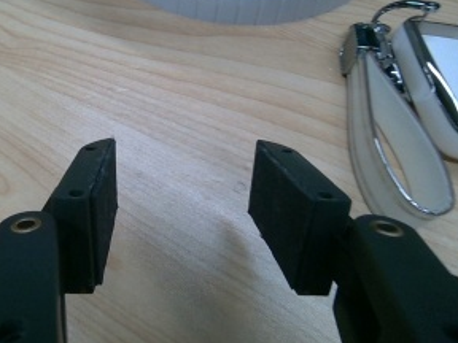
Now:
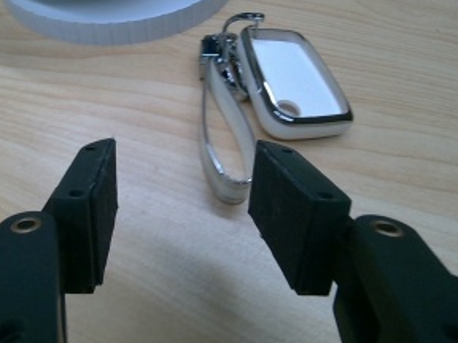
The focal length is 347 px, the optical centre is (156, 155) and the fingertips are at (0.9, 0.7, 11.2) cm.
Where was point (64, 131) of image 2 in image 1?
[184, 119]
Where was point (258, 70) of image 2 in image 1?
[431, 72]
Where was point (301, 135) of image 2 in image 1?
out of view
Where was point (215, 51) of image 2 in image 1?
[373, 43]
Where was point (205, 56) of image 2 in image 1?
[362, 48]
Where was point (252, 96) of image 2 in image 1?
[417, 102]
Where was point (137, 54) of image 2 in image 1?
[264, 38]
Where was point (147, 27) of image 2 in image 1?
[279, 7]
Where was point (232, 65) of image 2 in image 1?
[395, 63]
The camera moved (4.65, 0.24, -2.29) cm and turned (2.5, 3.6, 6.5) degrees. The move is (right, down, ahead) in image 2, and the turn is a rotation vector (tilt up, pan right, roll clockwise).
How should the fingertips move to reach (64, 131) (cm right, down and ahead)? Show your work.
Match in image 1: (184, 119)
Lens distortion: small
Corrected for the turn = (184, 119) rotated by (-2.5, -3.6, -6.5) degrees = (159, 133)
Shift in x = 159 - 64 = 95 px
Pixels from centre = 159 - 156 = 3 px
Depth = (focal length * move right - pixels from centre * move ahead) / shift = (347 * 4.65 - 3 * (-2.29)) / 95 = (1613.55 - (-6.87)) / 95 = 1620.42 / 95 = 17.1 cm
Right of the camera = (x - centre x) * depth / focal length = (64 - 156) * 17.1 / 347 = -4.5 cm
Down from the camera = (y - centre y) * depth / focal length = (131 - 155) * 17.1 / 347 = -1.2 cm
Offset = (right, down, depth) - fingertips = (-4.5, -1.2, 17.1) - (0.9, 0.7, 11.2) = (-5.4, -1.9, 5.9) cm
Between the fingers? no
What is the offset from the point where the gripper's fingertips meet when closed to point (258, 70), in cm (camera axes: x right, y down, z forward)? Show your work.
Match in image 1: (431, 72)
Lens distortion: small
Corrected for the turn = (431, 72) rotated by (-2.5, -3.6, -6.5) degrees = (385, 64)
Shift in x = 385 - 258 = 127 px
Pixels from centre = 385 - 156 = 229 px
Depth = (focal length * move right - pixels from centre * move ahead) / shift = (347 * 4.65 - 229 * (-2.29)) / 127 = (1613.55 - (-524.41)) / 127 = 2137.96 / 127 = 16.8 cm
Right of the camera = (x - centre x) * depth / focal length = (258 - 156) * 16.8 / 347 = 4.9 cm
Down from the camera = (y - centre y) * depth / focal length = (70 - 155) * 16.8 / 347 = -4.1 cm
Offset = (right, down, depth) - fingertips = (4.9, -4.1, 16.8) - (0.9, 0.7, 11.2) = (4.0, -4.8, 5.6) cm
Between the fingers? no
